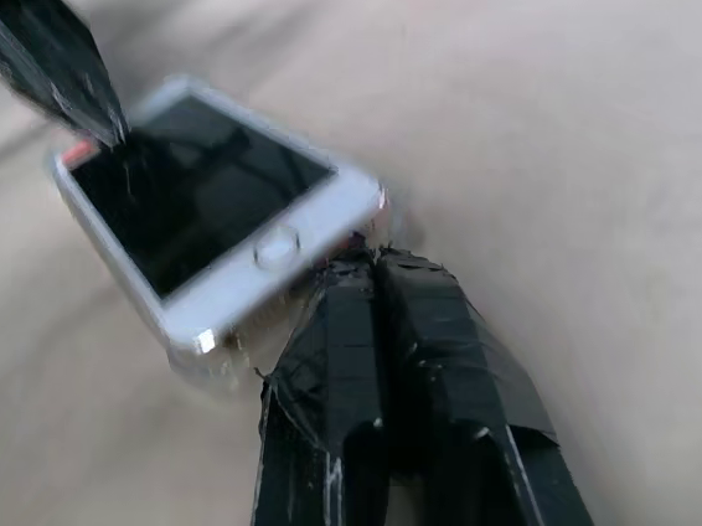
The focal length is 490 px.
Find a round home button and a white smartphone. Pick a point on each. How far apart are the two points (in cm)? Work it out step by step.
Round home button: pixel (277, 247), depth ≈ 10.4 cm
White smartphone: pixel (249, 209), depth ≈ 11.5 cm
Difference across the image ≈ 1.1 cm
Depth difference = 11.5 - 10.4 = 1.1 cm
Total distance = √(difference across the image² + depth difference²) = √(1.1² + 1.1²) = 1.6 cm
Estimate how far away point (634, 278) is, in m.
0.10
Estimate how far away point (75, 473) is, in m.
0.09
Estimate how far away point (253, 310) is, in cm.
9.6
